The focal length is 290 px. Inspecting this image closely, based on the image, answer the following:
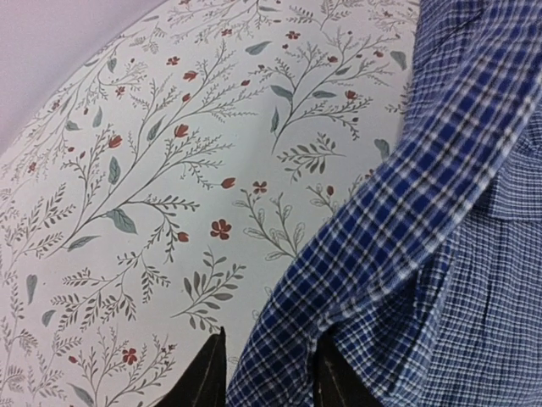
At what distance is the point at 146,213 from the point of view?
0.230m

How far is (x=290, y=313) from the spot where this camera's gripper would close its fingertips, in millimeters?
14

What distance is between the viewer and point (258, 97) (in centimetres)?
26.5

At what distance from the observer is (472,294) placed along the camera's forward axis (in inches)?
6.92

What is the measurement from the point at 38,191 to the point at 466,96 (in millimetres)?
364

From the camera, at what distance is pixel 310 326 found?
0.091 meters

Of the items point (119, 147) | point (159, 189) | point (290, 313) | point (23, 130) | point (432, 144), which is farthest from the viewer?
point (23, 130)

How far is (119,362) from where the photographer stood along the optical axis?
0.185 m

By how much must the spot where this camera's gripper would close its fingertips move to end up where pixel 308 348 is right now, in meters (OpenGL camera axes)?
(0.013, 0.002, 0.006)

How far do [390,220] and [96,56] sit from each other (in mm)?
426

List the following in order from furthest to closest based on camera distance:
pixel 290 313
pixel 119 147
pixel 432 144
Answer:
pixel 119 147, pixel 290 313, pixel 432 144

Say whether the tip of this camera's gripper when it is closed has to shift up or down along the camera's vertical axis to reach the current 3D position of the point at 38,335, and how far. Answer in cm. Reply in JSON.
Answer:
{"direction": "down", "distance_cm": 7.8}

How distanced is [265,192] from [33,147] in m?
0.302

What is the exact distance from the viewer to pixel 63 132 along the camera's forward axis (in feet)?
0.906

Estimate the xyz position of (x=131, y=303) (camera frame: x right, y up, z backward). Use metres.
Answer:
(-0.109, -0.082, -0.203)

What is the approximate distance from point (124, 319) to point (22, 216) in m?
0.181

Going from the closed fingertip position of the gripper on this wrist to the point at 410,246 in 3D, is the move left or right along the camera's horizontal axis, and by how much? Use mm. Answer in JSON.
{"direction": "right", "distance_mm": 41}

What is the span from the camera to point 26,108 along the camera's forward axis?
0.297m

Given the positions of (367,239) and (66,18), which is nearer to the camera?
(367,239)

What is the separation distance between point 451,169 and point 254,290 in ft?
0.531

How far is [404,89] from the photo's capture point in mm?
258

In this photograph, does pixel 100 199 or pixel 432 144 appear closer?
pixel 432 144

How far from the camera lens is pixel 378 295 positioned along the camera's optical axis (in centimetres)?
8.1

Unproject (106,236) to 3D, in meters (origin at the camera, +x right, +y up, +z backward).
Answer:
(-0.142, -0.033, -0.224)

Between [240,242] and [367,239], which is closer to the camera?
[367,239]

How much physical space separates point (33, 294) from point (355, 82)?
385mm

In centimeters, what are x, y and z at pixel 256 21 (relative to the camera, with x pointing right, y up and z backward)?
(-1.5, 22.1, -31.3)
